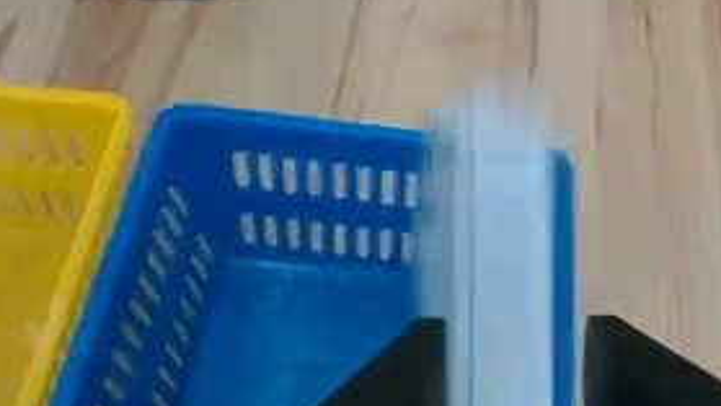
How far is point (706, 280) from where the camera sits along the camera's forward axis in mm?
274

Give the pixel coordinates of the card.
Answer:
[502, 332]

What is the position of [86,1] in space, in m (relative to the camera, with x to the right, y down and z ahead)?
(-0.112, -0.084, 0.361)

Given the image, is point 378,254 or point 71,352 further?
point 378,254

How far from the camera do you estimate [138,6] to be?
358mm

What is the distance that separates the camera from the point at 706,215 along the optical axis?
0.289 metres

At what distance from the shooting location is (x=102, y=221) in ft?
0.744

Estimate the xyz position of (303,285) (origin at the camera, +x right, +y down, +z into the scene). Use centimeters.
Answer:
(-1.8, 2.7, 27.4)

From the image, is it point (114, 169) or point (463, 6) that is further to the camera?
point (463, 6)

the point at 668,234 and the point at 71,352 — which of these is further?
the point at 668,234

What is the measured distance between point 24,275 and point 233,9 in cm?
14.0

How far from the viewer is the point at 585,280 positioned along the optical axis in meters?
0.276

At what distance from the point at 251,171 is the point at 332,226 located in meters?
0.030

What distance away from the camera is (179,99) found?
328 mm

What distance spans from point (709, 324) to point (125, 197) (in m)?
0.184

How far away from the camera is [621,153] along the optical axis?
30.6cm

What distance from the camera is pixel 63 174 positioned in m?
0.267

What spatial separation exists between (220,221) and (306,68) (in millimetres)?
93
